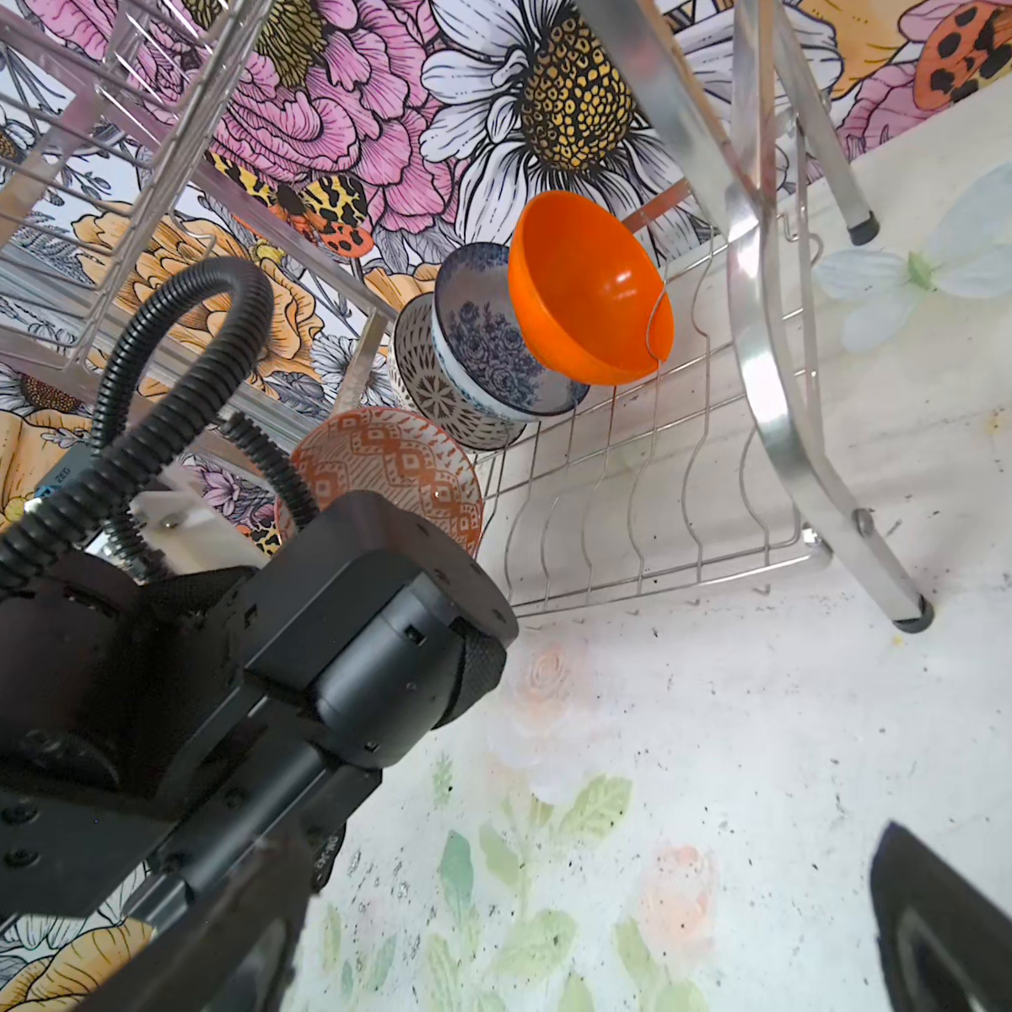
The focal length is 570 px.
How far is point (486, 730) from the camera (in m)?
0.393
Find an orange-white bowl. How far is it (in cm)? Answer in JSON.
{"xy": [584, 279], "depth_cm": 34.5}
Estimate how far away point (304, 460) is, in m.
0.323
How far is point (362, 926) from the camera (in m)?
0.397
